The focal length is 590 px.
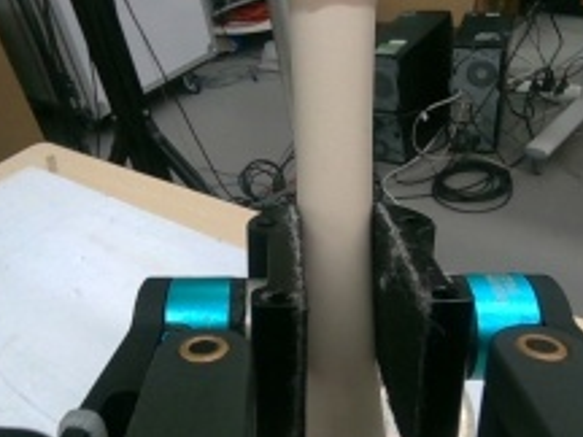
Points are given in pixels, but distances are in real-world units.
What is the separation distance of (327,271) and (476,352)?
0.033 meters

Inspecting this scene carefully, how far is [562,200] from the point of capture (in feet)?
5.198

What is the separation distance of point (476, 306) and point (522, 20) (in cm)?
267.6

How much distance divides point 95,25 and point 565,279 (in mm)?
1317

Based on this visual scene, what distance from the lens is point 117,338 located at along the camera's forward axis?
19.70 inches

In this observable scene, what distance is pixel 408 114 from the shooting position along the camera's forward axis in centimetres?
180.2

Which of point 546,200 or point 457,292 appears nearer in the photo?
point 457,292

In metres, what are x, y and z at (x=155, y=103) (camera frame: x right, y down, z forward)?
(-0.620, -0.521, 2.666)

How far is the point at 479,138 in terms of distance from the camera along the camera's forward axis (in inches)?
71.46

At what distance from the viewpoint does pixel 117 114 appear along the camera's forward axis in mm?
1652

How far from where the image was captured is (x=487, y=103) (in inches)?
68.97

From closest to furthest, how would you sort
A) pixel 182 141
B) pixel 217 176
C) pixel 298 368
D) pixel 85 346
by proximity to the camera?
pixel 298 368 → pixel 85 346 → pixel 217 176 → pixel 182 141

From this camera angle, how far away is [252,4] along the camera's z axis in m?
3.069

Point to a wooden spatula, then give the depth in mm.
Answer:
(333, 114), 94 mm

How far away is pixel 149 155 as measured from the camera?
5.611 ft

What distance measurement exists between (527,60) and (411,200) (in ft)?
3.244

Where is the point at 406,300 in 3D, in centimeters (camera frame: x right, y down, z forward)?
(1.6, 1.2, 8.3)

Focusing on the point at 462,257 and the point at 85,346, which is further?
the point at 462,257
